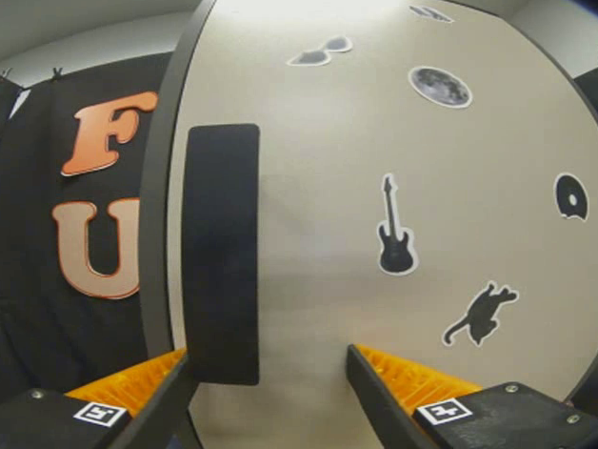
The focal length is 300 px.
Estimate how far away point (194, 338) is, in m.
0.119
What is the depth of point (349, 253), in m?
0.159
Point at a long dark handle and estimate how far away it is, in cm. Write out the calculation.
Position in the image: (221, 252)
Opposite edges: (182, 254), (257, 254)
Apparent span = 257 - 182 = 75 px
Actual span ≈ 3.1 cm
Distance = focal length * actual span / apparent span = 300 * 3.1 / 75 = 12.4 cm
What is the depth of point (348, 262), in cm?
15.9
